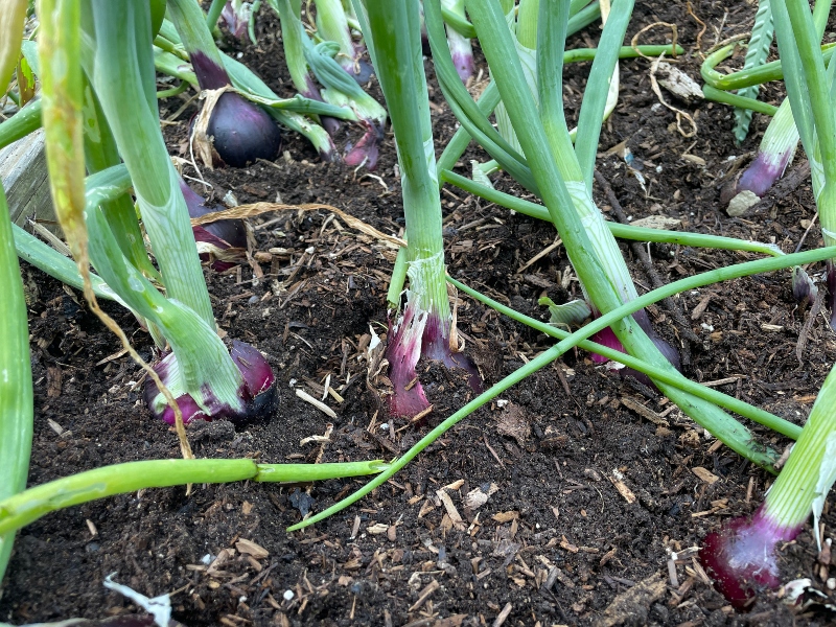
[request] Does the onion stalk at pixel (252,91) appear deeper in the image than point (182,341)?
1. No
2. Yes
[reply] 2
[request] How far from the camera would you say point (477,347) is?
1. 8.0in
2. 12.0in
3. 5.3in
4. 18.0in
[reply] 4
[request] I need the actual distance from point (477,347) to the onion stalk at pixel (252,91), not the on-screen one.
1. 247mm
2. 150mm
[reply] 1
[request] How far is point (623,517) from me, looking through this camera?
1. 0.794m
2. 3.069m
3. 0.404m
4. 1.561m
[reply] 3
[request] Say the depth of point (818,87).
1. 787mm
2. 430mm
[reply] 2
